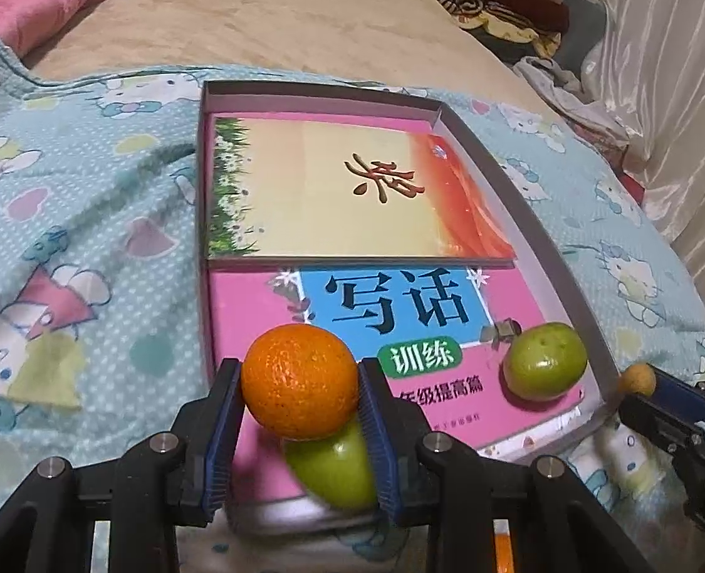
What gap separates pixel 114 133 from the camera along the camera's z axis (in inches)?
9.26

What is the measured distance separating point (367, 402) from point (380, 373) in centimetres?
1.1

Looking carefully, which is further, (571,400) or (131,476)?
(571,400)

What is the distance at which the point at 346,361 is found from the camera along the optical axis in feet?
0.381

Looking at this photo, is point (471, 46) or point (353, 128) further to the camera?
point (471, 46)

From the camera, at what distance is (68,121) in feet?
0.753

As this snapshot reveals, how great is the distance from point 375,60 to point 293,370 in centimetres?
47.5

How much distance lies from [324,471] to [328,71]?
410 millimetres

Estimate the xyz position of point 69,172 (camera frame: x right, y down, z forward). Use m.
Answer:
(-0.188, -0.076, 0.198)

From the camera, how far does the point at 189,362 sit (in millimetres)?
162

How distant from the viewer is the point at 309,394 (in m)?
0.105

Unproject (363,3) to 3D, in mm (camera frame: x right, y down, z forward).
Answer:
(44, -610, 672)

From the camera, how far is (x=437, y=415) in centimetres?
18.4

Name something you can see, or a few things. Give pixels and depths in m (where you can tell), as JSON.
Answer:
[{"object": "orange", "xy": [297, 389], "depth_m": 0.104}, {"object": "tray", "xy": [526, 201]}]

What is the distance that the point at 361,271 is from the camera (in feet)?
0.729

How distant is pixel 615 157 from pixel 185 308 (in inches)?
60.39

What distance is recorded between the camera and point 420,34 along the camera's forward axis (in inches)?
23.60

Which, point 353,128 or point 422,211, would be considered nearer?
point 422,211
